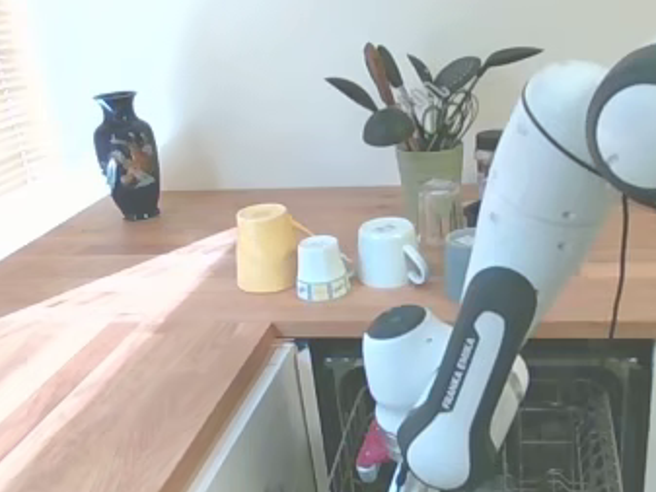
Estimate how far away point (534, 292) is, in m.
0.66
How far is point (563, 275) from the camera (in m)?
0.68
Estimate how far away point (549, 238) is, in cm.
65.8
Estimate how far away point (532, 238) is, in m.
0.66
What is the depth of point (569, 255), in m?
0.67
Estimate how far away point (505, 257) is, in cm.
66.7
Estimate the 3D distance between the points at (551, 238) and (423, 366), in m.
0.24
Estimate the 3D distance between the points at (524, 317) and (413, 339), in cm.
17.6
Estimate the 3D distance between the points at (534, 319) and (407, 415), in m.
0.24
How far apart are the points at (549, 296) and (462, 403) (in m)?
0.13
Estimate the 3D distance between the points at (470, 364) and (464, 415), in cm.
5.5
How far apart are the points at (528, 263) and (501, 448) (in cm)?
19.4
